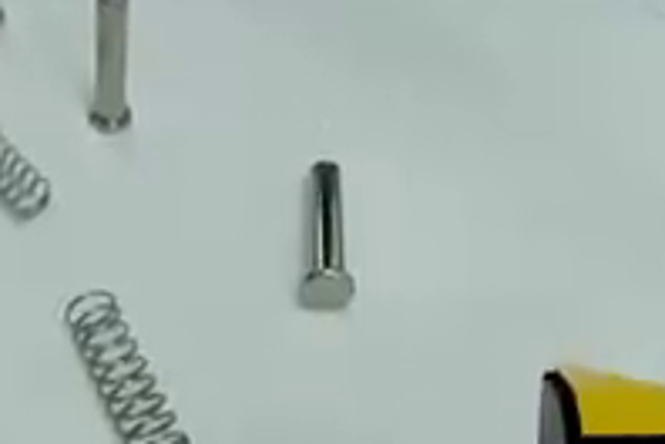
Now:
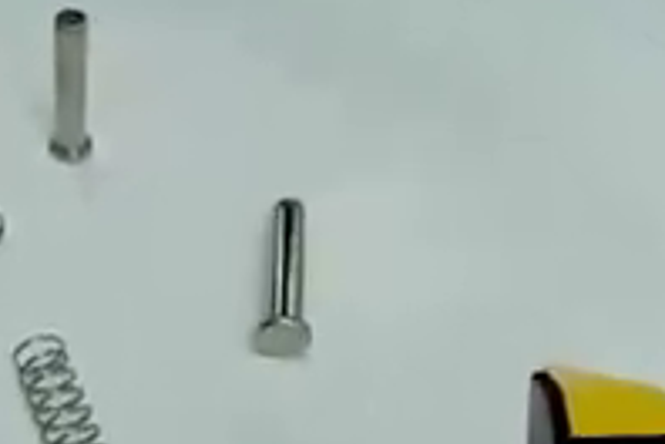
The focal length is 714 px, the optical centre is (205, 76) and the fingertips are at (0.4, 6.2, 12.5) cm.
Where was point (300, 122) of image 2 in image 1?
[329, 92]
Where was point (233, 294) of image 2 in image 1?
[276, 250]
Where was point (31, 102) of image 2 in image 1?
[69, 77]
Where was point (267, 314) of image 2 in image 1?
[310, 268]
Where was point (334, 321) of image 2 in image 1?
[372, 276]
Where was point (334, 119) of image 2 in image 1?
[361, 89]
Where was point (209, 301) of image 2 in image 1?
[254, 256]
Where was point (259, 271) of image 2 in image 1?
[300, 228]
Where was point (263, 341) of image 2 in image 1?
[308, 294]
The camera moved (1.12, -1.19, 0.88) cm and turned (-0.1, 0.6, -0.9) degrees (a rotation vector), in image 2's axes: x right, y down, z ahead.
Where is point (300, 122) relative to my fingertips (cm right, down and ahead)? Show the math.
In image 1: (329, 92)
Lens distortion: small
With the camera's turn undone = (329, 92) rotated by (0.1, -0.6, 0.9) degrees = (321, 93)
Shift in y = 93 - 122 = -29 px
Pixels from centre = 93 - 76 = 17 px
Depth = (focal length * move down - pixels from centre * move ahead) / shift = (714 * (-1.19) - 17 * 0.88) / (-29) = (-849.66 - 14.96) / (-29) = -864.62 / (-29) = 29.8 cm
Right of the camera = (x - centre x) * depth / focal length = (300 - 205) * 29.8 / 714 = 4.0 cm
Down from the camera = (y - centre y) * depth / focal length = (122 - 76) * 29.8 / 714 = 1.9 cm
From the fingertips = (right, down, depth) - fingertips = (4.0, 1.9, 29.8) - (0.4, 6.2, 12.5) = (3.6, -4.3, 17.3) cm
Would the fingertips close on that exact spot? no
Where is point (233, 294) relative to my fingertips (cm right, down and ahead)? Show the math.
In image 1: (276, 250)
Lens distortion: small
With the camera's turn undone = (276, 250) rotated by (0.1, -0.6, 0.9) degrees = (266, 250)
Shift in y = 250 - 294 = -44 px
Pixels from centre = 250 - 76 = 174 px
Depth = (focal length * move down - pixels from centre * move ahead) / shift = (714 * (-1.19) - 174 * 0.88) / (-44) = (-849.66 - 153.12) / (-44) = -1002.78 / (-44) = 22.8 cm
Right of the camera: about 0.9 cm
Down from the camera: about 7.2 cm
From the fingertips = (right, down, depth) - fingertips = (0.9, 7.2, 22.8) - (0.4, 6.2, 12.5) = (0.5, 1.0, 10.3) cm
Would the fingertips close on that exact spot? no
